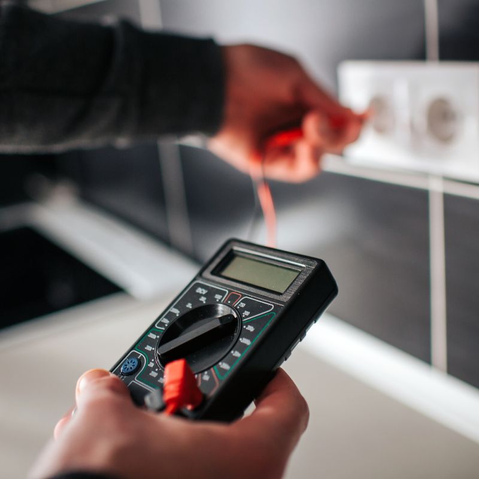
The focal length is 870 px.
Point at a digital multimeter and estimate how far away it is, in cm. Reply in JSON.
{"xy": [232, 326], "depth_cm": 41.4}
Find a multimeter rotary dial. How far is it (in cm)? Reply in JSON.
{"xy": [200, 336], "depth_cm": 41.4}
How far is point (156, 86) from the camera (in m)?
0.590
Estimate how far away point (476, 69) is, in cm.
50.8
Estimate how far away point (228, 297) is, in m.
0.430
